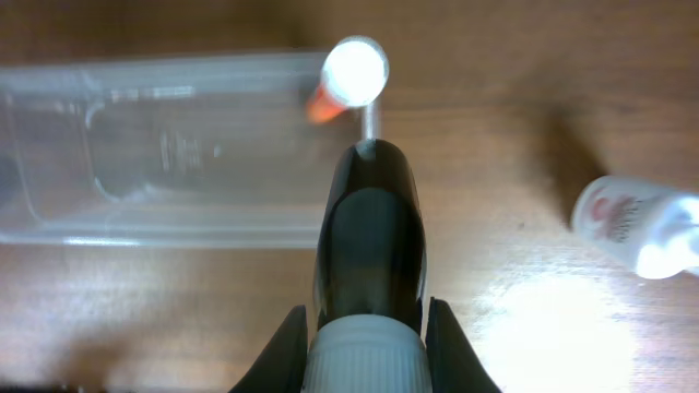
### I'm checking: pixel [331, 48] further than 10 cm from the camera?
yes

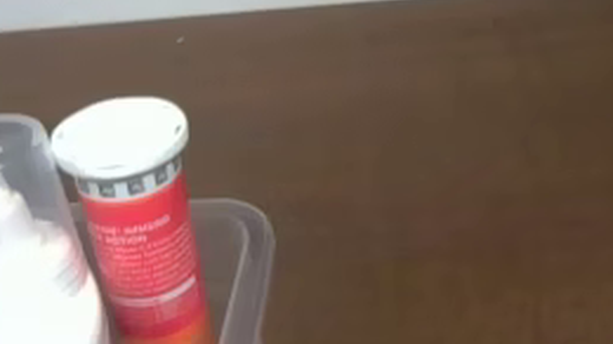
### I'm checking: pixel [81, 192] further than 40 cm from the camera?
no

